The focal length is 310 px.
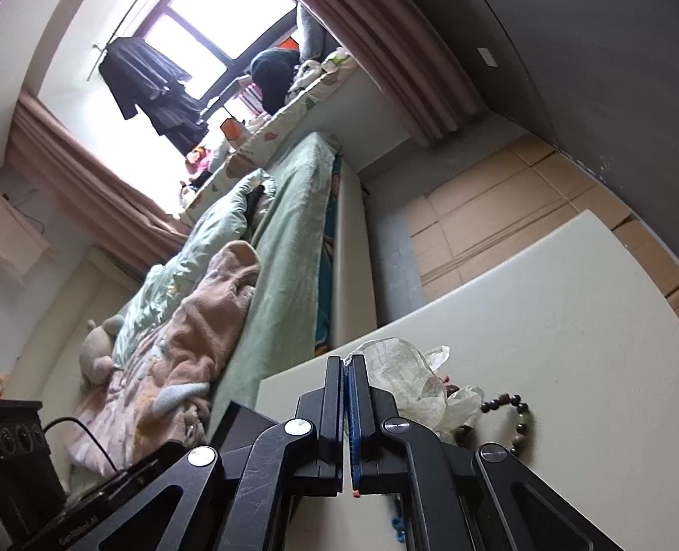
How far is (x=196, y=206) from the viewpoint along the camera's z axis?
1832mm

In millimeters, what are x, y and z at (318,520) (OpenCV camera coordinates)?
(-18, 209, 205)

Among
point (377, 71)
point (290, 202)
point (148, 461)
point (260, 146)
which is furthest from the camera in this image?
point (260, 146)

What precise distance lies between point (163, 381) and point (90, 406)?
126.2 cm

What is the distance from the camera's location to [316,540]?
7.50 inches

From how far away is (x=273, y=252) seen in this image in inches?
26.97

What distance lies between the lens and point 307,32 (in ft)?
4.458

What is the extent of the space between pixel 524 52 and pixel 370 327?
36.40 inches

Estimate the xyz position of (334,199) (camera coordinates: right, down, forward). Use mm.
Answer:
(-17, -275, 1103)

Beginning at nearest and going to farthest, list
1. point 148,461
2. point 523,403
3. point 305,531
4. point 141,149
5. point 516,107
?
point 148,461 → point 523,403 → point 305,531 → point 516,107 → point 141,149

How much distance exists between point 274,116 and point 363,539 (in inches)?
68.50

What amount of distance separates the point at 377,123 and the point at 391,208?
0.509 m

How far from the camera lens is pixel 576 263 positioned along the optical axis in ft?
0.638

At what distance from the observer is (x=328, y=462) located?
0.222ft

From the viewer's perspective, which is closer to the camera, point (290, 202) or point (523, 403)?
point (523, 403)

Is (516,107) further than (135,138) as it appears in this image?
No

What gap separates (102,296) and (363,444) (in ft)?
8.477

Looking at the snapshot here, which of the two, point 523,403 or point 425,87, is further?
point 425,87

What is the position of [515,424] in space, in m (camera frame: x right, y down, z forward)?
(0.117, 0.098, 0.164)

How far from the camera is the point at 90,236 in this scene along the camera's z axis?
1799 mm

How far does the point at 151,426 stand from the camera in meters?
0.378

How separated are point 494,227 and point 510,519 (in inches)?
38.37

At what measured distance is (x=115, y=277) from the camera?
2013mm
